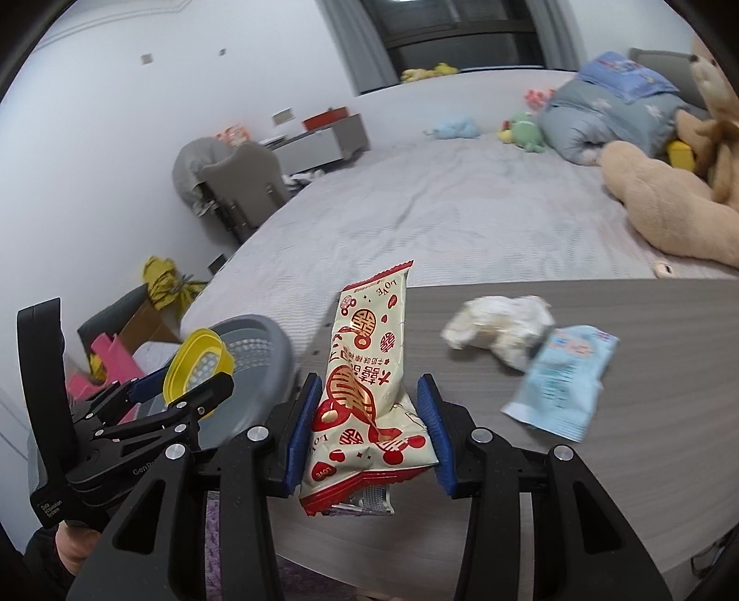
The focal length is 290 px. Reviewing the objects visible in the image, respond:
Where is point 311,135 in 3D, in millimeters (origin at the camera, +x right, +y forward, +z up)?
(-297, 1235, 889)

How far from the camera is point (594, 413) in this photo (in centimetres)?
16.1

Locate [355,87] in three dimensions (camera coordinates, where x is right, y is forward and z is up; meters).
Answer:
(-0.090, 1.357, 1.369)

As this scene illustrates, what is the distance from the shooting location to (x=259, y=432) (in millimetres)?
76

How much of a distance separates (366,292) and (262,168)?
1.351 meters

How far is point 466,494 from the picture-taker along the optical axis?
64mm

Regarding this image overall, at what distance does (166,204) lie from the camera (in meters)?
1.312

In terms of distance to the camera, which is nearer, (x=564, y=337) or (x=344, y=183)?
(x=564, y=337)

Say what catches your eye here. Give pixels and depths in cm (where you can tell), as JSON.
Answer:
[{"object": "counter", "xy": [647, 462]}, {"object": "red-and-cream snack wrapper", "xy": [364, 383], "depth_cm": 11.6}, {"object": "blue wipes packet", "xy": [560, 381], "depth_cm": 15.7}]

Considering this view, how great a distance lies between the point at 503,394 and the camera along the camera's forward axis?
0.681 ft

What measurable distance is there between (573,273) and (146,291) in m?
1.482

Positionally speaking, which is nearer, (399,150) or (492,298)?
(492,298)

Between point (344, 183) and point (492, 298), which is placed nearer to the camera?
point (492, 298)

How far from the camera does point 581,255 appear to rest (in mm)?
421

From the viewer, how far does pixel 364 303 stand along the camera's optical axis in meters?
0.147

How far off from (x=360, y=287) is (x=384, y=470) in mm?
98

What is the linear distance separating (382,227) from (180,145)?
1.632 meters

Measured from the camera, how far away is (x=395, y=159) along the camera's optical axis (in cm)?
123.2
